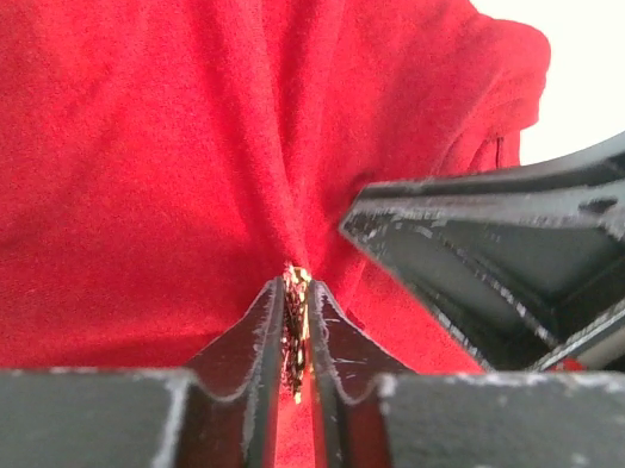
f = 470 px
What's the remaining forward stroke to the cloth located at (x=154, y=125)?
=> 1.1 inches
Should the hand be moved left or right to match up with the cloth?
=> left
